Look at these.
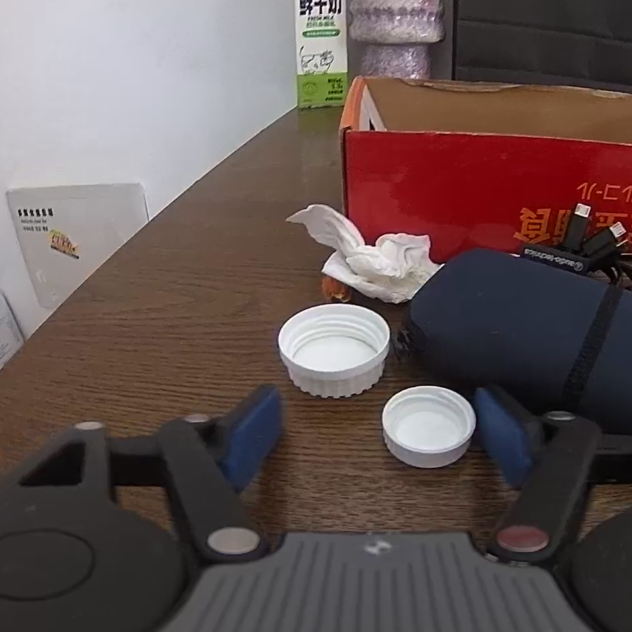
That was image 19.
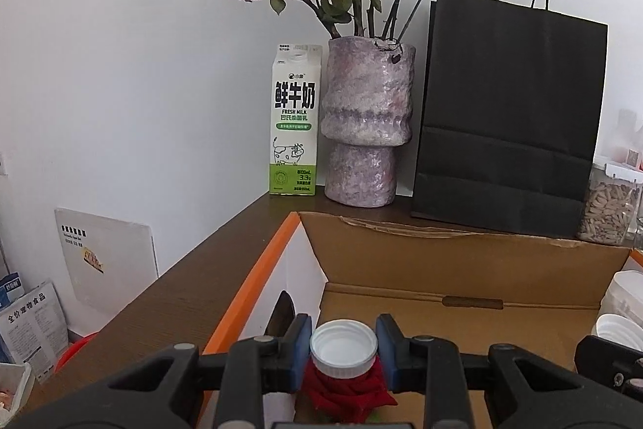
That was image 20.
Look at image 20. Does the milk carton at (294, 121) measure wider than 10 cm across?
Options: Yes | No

No

